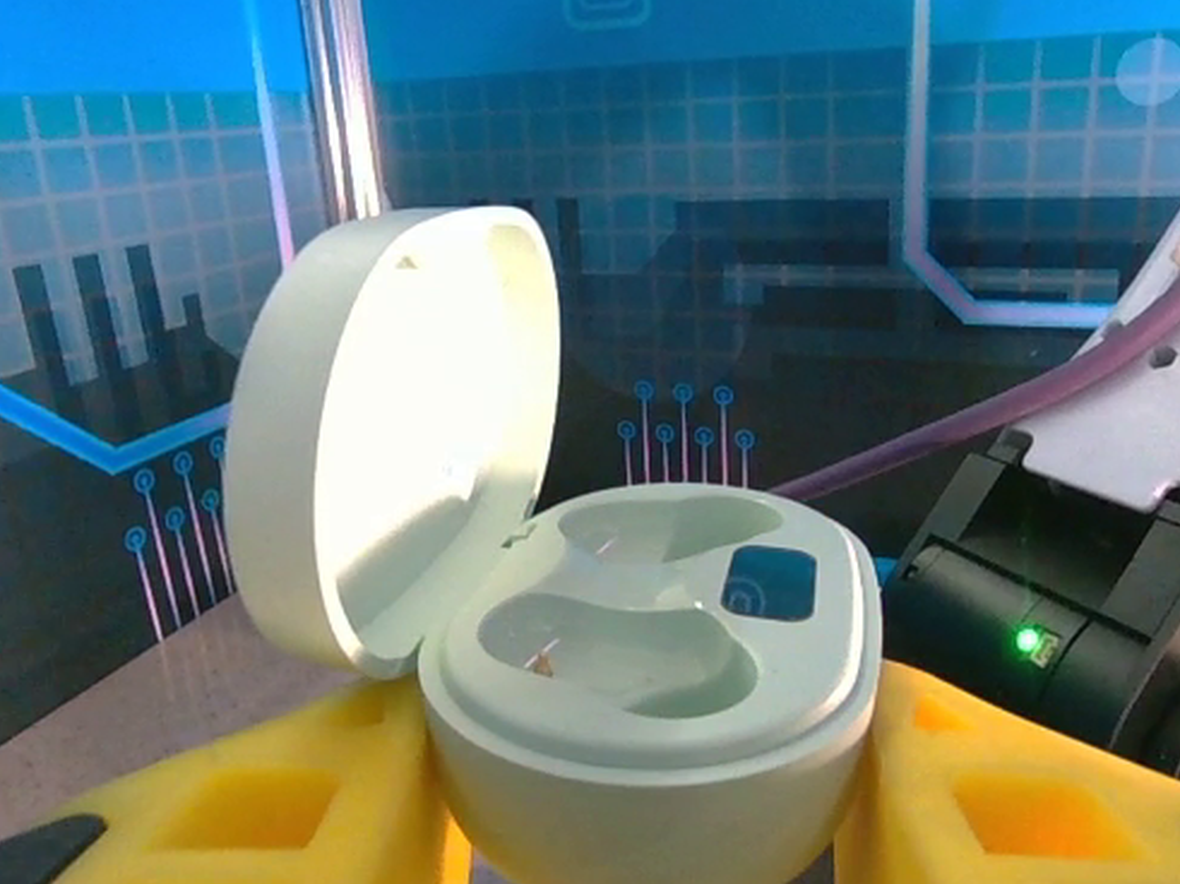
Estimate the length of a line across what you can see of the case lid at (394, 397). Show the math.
Physical size: about 3.8 cm
Opposite edges: (356, 669), (421, 210)
Size in the image = sqrt((421 - 356)^2 + (669 - 210)^2) = 464 px
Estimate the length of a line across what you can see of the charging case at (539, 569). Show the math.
Physical size: about 6.1 cm
Opposite edges: (267, 301), (824, 849)
Size in the image = sqrt((824 - 267)^2 + (849 - 301)^2) = 781 px
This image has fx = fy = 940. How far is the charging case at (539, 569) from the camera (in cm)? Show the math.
Distance from the camera = focal length * physical size / size in the image = 940 * 6.1 / 781 = 7.3 cm
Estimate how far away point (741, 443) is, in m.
0.82
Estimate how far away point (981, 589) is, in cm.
21.2
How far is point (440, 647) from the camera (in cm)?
8.1
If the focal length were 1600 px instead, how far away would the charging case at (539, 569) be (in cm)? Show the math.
Distance from the camera = focal length * physical size / size in the image = 1600 * 6.1 / 781 = 12.5 cm
